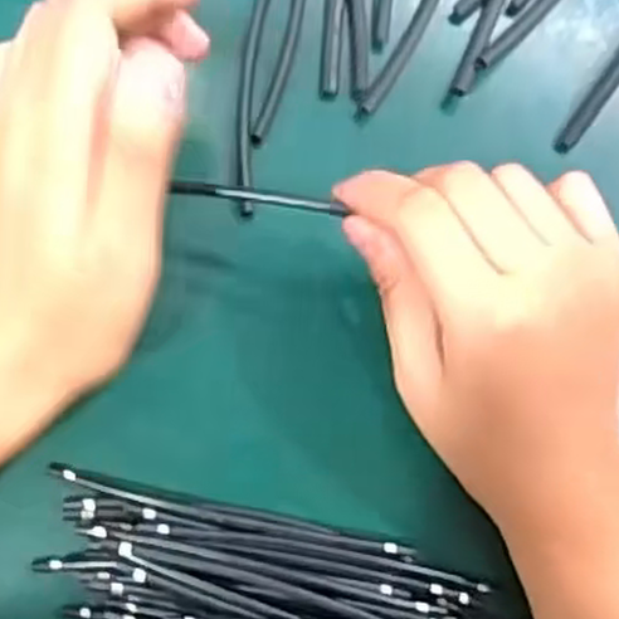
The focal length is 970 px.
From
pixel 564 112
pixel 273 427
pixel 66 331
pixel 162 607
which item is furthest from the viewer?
pixel 564 112

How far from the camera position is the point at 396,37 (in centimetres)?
41.2

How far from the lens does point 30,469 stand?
0.354 meters

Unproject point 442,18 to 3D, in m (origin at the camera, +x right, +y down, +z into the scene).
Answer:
(0.052, -0.115, 0.417)

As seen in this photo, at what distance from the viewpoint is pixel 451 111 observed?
41.7cm

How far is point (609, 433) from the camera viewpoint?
0.354m

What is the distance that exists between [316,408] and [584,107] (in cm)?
16.4

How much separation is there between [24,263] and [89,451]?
0.295ft

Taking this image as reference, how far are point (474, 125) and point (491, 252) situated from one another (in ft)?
0.364

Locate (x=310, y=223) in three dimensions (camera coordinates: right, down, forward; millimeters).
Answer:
(0, -33, 392)

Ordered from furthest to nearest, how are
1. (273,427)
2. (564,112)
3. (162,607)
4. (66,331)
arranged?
(564,112) → (273,427) → (162,607) → (66,331)

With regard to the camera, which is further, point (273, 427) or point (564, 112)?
point (564, 112)

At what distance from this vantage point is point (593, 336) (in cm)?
33.4

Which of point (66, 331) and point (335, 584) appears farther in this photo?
point (335, 584)

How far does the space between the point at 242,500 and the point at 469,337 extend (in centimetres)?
11.6

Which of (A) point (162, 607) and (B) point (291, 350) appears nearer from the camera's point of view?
(A) point (162, 607)

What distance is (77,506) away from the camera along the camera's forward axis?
1.158 ft

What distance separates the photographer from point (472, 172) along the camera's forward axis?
1.081 ft

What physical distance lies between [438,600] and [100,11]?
23.4 centimetres

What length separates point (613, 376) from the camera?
34.7cm

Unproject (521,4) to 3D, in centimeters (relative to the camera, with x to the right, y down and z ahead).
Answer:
(8.4, -12.1, 42.1)

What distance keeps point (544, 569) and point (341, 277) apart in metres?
0.135

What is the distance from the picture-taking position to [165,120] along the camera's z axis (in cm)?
28.9
